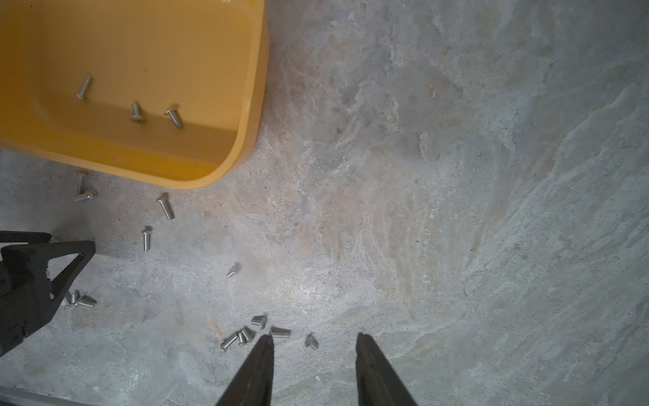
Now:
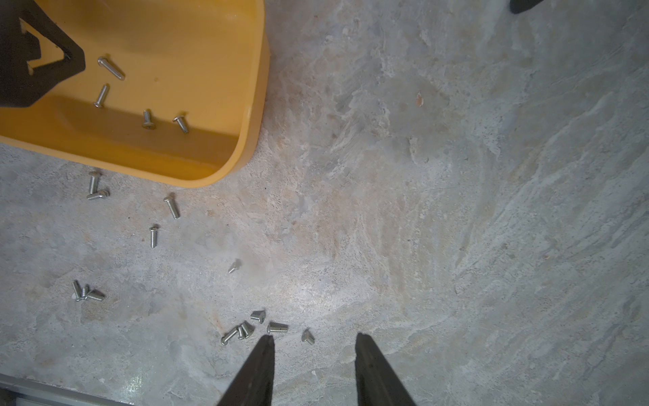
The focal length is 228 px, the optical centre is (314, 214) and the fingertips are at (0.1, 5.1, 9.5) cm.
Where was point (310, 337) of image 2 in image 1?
[313, 342]
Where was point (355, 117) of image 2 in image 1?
[362, 110]
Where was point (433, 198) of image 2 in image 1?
[444, 196]
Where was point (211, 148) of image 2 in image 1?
[207, 145]
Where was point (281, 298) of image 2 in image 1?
[283, 302]
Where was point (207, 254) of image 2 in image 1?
[204, 257]
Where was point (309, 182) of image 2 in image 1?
[312, 181]
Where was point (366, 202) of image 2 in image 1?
[373, 202]
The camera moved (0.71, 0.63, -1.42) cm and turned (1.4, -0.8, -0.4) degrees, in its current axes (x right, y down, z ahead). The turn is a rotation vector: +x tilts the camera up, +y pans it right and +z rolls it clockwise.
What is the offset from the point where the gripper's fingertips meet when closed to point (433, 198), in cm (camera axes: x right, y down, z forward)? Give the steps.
Same point in image 1: (444, 196)
Lens distortion: small
Without the rotation = (444, 196) rotated by (-1.4, 0.8, 0.4) degrees = (448, 202)
Disparity in x = 448 - 433 = 15 px
Pixels from centre = 448 - 314 = 134 px
Depth = (focal length × move right - pixels from centre × move ahead) / disparity = (228 × 0.71 - 134 × (-1.42)) / 15 = (161.88 - (-190.28)) / 15 = 352.16 / 15 = 23.5 cm
Right of the camera = (x - centre x) × depth / focal length = (433 - 314) × 23.5 / 228 = 12.3 cm
Down from the camera = (y - centre y) × depth / focal length = (198 - 214) × 23.5 / 228 = -1.6 cm
Offset = (right, down, depth) - fingertips = (12.3, -1.6, 23.5) - (0.1, 5.1, 9.5) = (12.2, -6.7, 14.0) cm
Between the fingers? no
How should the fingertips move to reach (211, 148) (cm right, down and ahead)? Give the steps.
Same point in image 1: (207, 145)
Lens distortion: small
Without the rotation = (207, 145) rotated by (-1.4, 0.8, 0.4) degrees = (212, 151)
Disparity in y = 151 - 148 = 3 px, too small to triangulate
Depth ≈ 24.1 cm
Right of the camera ≈ -10.9 cm
Down from the camera ≈ -6.6 cm
Offset = (right, down, depth) - fingertips = (-10.9, -6.6, 24.1) - (0.1, 5.1, 9.5) = (-11.0, -11.7, 14.6) cm
Between the fingers? no
